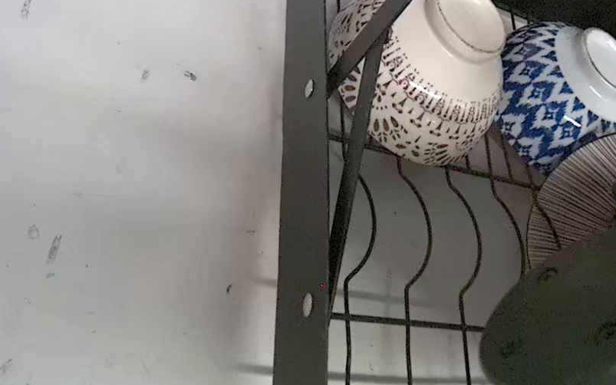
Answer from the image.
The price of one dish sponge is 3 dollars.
depth from camera for the blue-patterned bowl at x=554, y=89
Roughly is fine. Answer: approximately 32 centimetres
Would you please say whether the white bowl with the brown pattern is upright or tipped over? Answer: It is tipped over, with its base facing up.
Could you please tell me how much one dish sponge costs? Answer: One dish sponge costs 3 dollars.
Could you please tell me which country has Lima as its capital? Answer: Peru
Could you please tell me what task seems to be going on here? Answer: Handling dishes at a rack
So how far away from us is the dotted white bowl at x=423, y=81 in this picture? Roughly is fine. Answer: approximately 27 centimetres
I wonder if the spot at x=590, y=185 is further away from the camera than the point at x=269, y=227. Answer yes or no. Answer: yes
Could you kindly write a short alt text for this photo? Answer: Patterned bowls rest in a dark wire rack beside a pale, marked surface.
